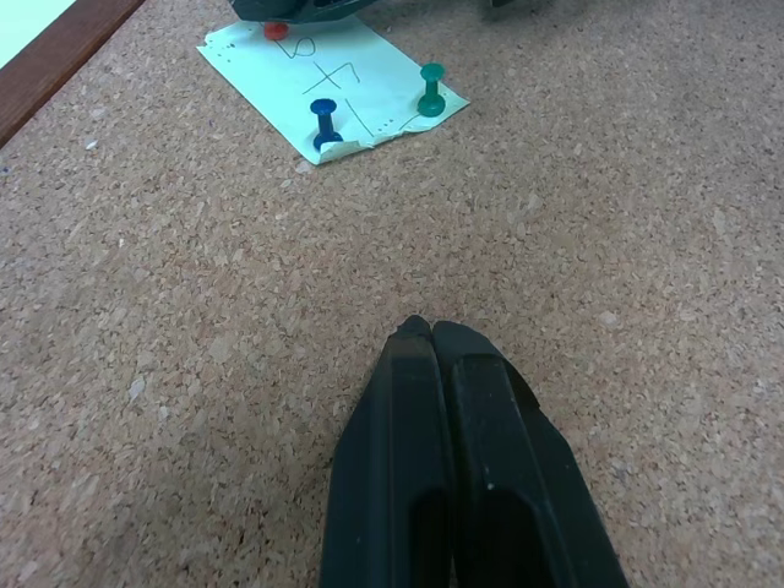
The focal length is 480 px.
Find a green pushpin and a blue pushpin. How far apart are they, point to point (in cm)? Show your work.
Green pushpin: at (431, 104), depth ≈ 13.9 cm
Blue pushpin: at (322, 107), depth ≈ 12.3 cm
Difference across the image ≈ 3.0 cm
Depth difference = 13.9 - 12.3 = 1.6 cm
Straight-line distance = √(difference across the image² + depth difference²) = √(3.0² + 1.6²) = 3.4 cm
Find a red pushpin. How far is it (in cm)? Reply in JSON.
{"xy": [276, 31], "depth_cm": 15.7}
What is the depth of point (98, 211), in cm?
12.0
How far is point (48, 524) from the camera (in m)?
0.09
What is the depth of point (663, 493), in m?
0.09
